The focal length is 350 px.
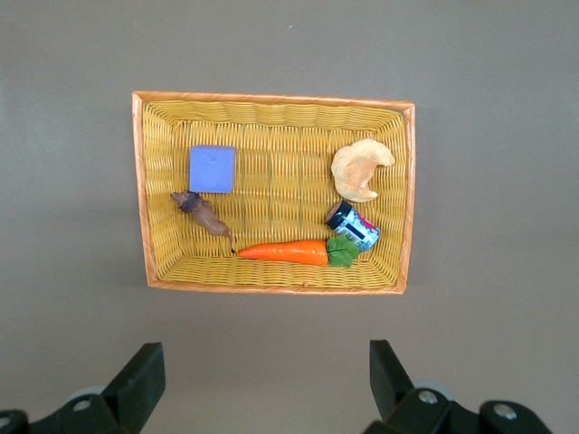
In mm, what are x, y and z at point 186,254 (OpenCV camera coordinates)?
(-169, 58, 564)

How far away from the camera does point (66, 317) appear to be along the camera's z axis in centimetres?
58.0

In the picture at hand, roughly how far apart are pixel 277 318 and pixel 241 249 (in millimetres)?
135

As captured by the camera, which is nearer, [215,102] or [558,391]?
[215,102]

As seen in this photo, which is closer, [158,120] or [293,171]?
[158,120]

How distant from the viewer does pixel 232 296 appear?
0.58m

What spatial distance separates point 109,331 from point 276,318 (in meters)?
0.28

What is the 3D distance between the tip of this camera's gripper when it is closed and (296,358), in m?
0.48

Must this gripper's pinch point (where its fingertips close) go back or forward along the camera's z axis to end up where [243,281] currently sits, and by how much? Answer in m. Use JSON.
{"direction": "forward", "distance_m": 0.364}

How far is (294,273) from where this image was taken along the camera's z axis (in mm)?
546

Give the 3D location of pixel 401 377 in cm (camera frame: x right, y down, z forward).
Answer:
(3.7, 5.3, 11.7)

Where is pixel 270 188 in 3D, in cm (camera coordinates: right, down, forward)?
(-3.4, -4.7, 55.4)

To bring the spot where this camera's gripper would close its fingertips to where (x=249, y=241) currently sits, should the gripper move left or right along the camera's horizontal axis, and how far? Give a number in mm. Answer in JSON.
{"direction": "left", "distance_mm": 58}

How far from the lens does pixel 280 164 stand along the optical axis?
0.55 m

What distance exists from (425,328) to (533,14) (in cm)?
52.3

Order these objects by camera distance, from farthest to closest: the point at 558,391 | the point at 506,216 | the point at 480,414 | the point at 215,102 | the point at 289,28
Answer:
the point at 558,391
the point at 506,216
the point at 289,28
the point at 215,102
the point at 480,414

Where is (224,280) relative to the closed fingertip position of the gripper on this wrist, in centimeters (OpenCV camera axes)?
(-9.0, 3.4, 36.3)

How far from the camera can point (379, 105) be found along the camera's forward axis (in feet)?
1.58

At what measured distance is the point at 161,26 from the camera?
517mm

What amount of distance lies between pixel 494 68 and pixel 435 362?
497mm

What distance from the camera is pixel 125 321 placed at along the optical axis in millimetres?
584

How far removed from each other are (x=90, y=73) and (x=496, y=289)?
742mm

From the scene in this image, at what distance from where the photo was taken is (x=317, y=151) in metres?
0.55

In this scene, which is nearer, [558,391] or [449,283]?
[449,283]

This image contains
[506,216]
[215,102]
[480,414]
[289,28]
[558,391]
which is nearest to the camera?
[480,414]

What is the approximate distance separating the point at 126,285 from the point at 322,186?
1.182 feet

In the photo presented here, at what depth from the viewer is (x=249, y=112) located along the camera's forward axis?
0.50m
